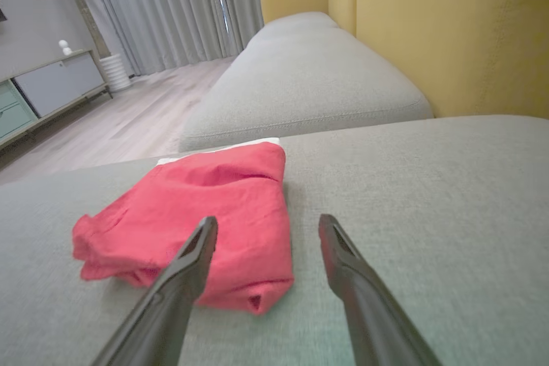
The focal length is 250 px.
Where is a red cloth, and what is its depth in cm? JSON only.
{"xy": [221, 184], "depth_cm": 21.8}
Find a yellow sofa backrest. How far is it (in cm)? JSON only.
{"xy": [490, 55], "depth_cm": 37.9}
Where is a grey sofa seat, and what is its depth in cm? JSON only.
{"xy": [307, 83], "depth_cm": 57.8}
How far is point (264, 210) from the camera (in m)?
0.184
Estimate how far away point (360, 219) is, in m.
0.208
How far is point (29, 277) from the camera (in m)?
0.229
